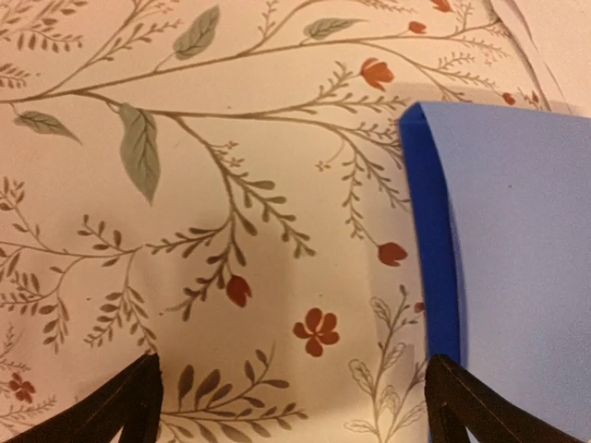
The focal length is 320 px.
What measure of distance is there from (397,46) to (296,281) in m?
0.111

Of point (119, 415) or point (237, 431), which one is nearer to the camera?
point (119, 415)

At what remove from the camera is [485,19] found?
0.137m

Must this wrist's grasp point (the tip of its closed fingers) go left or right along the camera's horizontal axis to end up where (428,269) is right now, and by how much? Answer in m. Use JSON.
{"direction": "right", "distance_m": 0.052}

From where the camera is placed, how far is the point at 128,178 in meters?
0.101

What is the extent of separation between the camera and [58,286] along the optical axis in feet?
0.305

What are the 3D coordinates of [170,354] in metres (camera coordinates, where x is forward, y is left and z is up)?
(0.097, 0.043, -0.048)

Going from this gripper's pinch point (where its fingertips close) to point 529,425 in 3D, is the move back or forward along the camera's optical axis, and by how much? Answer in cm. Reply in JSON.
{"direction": "back", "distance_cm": 4.7}

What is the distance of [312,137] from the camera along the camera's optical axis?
0.113 m

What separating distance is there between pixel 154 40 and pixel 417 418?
0.634 ft

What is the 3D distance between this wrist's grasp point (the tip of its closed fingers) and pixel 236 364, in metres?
0.021

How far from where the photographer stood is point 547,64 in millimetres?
143

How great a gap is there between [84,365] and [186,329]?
0.150 feet

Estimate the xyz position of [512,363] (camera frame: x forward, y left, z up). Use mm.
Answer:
(97, -89, -59)

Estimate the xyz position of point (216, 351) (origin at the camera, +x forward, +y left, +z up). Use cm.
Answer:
(10.0, 2.6, -4.6)

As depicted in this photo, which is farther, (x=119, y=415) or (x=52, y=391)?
(x=52, y=391)

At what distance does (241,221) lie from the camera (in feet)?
0.347

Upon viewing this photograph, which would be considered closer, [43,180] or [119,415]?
[119,415]

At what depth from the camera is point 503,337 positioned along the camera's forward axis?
9.6cm

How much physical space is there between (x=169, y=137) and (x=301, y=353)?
9.0 cm

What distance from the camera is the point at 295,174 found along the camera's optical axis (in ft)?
0.361

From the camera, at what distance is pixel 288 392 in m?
0.102

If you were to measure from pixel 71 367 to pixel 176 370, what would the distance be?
0.044 m

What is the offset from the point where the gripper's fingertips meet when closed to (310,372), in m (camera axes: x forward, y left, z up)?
(0.011, -0.006, -0.004)

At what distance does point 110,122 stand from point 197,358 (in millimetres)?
92
